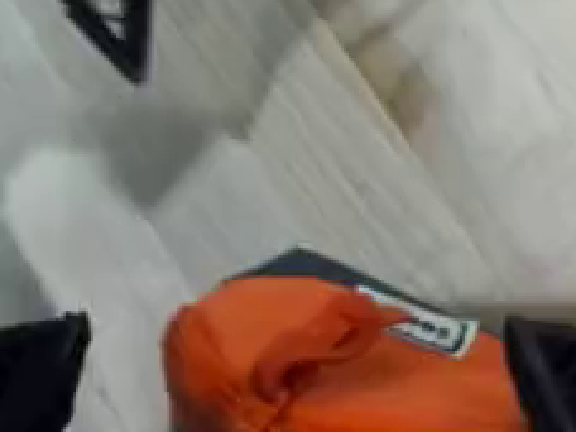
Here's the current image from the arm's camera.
I'd like to know the distance between the point at <264, 233> and the point at <332, 425>. (in centimeters) Return JSON.
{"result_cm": 11.9}
I'd like to know the distance between the point at <352, 312> and the bag seen at <339, 370>. (in centimeters) Return JSON.
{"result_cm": 1.5}
I'd like to know the distance between the point at <413, 3> and the point at <526, 269>. (in centimeters) Return JSON.
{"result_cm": 9.9}
I'd like to know the distance between the point at <415, 183> and the point at <200, 392>. (in centimeters) Return JSON.
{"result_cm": 11.5}
Seen from the camera, which is farther off, the point at <200, 392> or the point at <526, 269>? Return JSON.
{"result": "point at <526, 269>"}
Distance of the bag seen at <339, 370> from the lens? (in centimeters) Return JSON.
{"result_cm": 23.1}
i need the depth for the point at <413, 3>
(in centimeters) Return JSON.
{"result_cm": 32.0}
